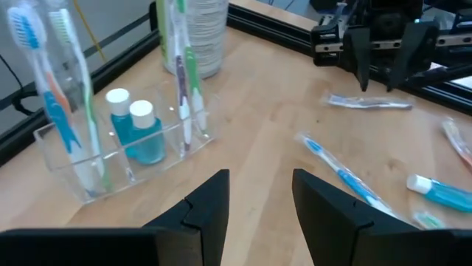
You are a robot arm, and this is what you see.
axial distance tip to the toothbrush located at (351, 180) (cm) = 19
vertical TCP jog to the toothbrush located at (351, 180) in wrist frame (cm) = 12 down
the holder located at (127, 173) L-R distance from jaws (cm) = 14 left
left or right from the fingertips to the toothbrush located at (351, 180) = right
forward gap from the fingertips along the gripper's pointing direction to the holder (cm) = 15
